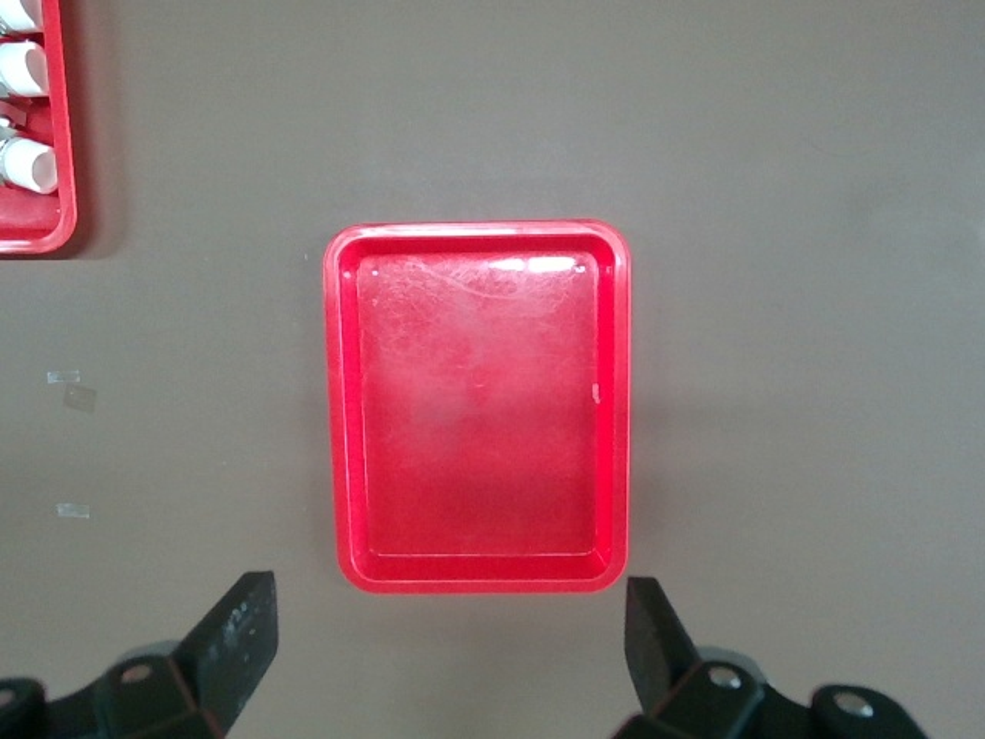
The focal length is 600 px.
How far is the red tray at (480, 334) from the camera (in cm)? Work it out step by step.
Real size ≈ 33.0 cm
Opposite edges: (476, 224), (476, 591)
Size in the image = 591 - 224 = 367 px
Distance = focal length * real size / size in the image = 600 * 33.0 / 367 = 54.0 cm
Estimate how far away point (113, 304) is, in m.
0.55
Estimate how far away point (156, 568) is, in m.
0.58
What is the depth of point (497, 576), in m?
0.55
